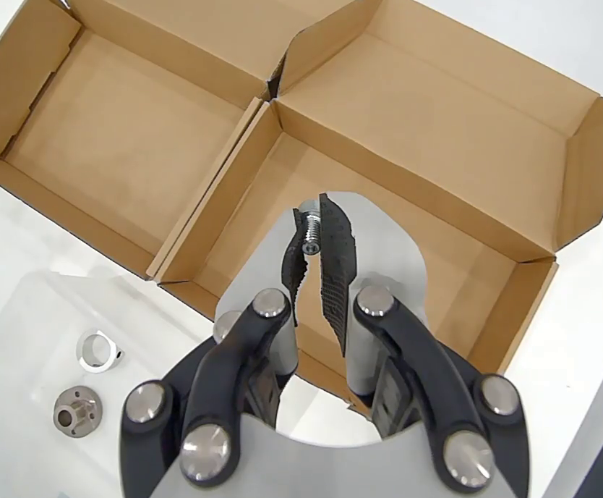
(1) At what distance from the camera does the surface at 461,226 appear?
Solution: 0.358 metres
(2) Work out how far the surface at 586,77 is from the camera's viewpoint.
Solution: 0.979 metres
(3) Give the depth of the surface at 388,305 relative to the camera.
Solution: 0.084 metres
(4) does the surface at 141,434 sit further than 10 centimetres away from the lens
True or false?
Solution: false
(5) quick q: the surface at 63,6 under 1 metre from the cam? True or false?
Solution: true
